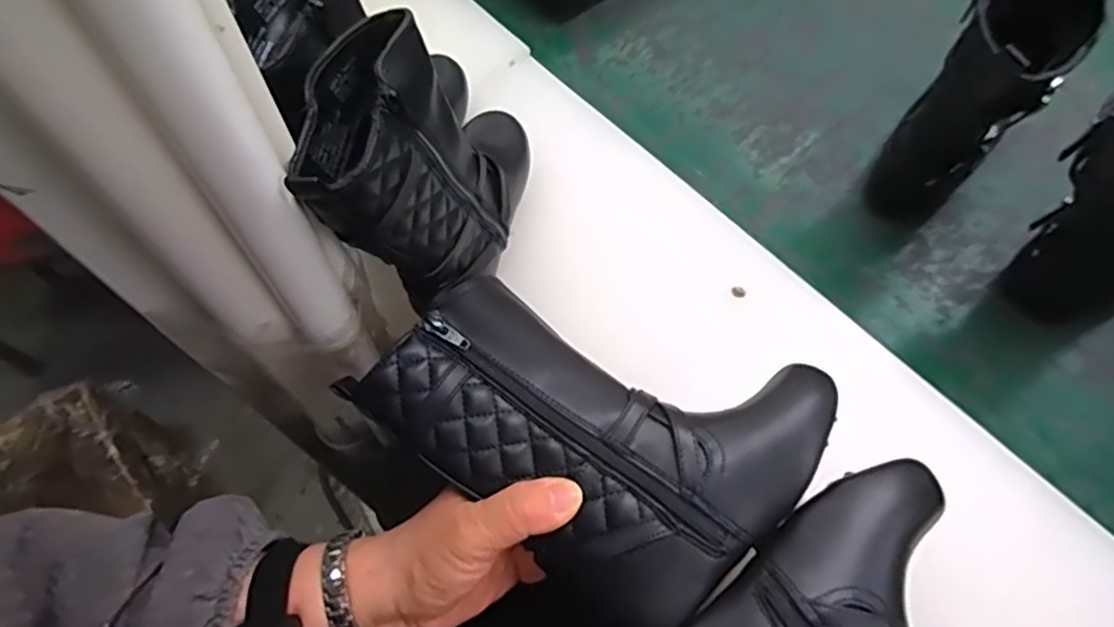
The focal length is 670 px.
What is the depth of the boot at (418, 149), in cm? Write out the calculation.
Endpoints: (313, 65), (498, 258)
Actual size ≈ 15.6 cm
Size in the image = √((498 − 313)² + (258 − 65)²) = 267 px
Depth = focal length × actual size ÷ size in the image = 670 × 15.6 ÷ 267 = 39.1 cm
